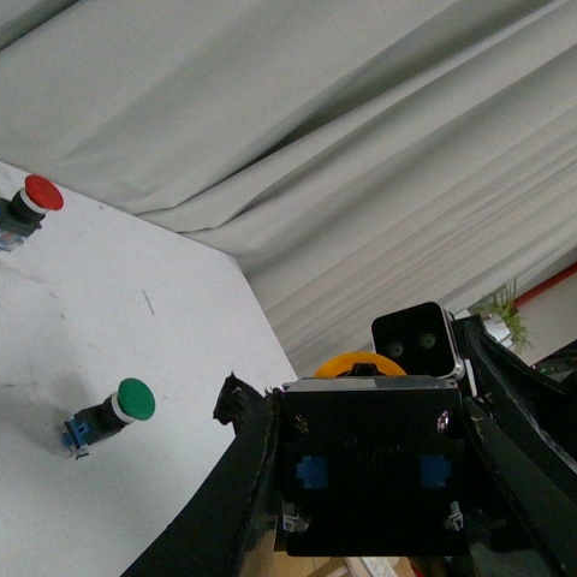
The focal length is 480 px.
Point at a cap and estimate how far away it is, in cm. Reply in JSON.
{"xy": [135, 397], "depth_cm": 39.6}
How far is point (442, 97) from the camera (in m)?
0.773
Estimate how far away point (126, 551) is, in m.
0.390
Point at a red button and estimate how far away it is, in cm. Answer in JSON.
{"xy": [42, 191], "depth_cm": 43.3}
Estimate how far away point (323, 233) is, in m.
1.033
